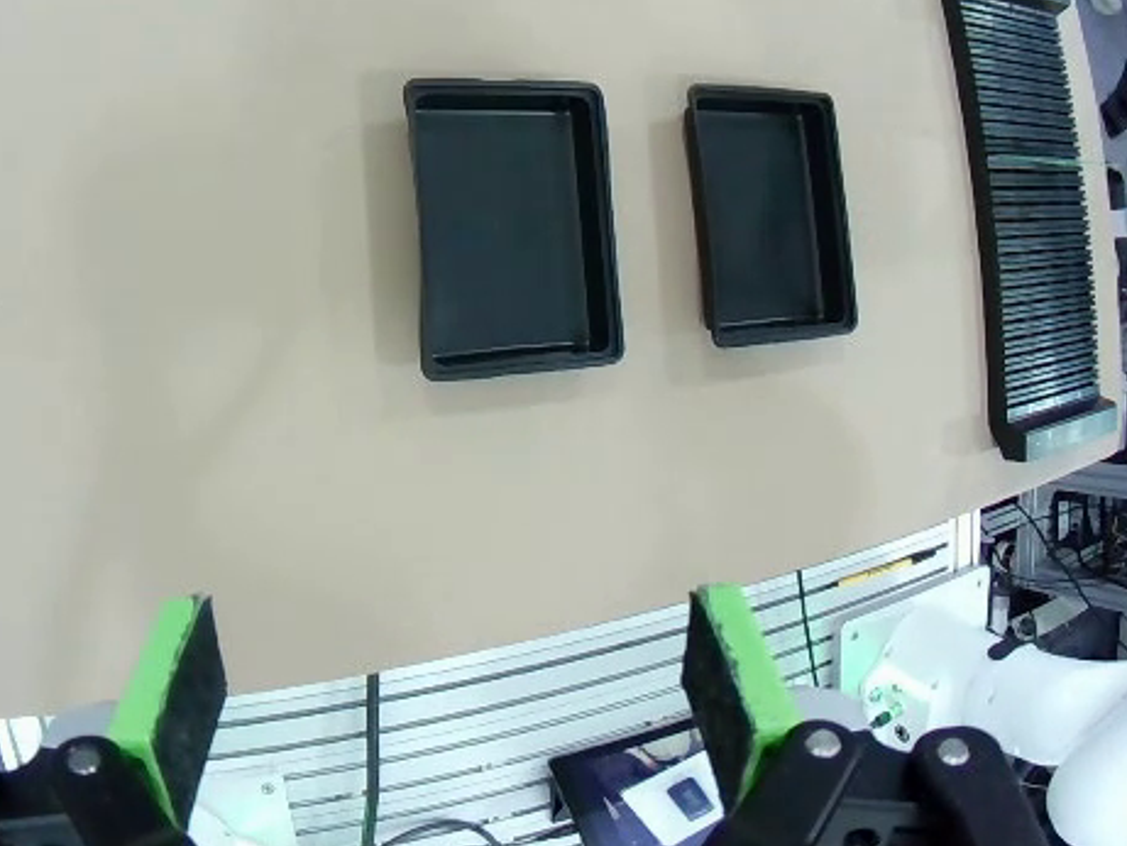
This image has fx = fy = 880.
Width of the trays please.
Just about 0.130 metres.
what length is the trays
Maybe 0.190 metres.
Where along the depth axis is the trays, counting from the camera?
Depth: 0.589 metres.
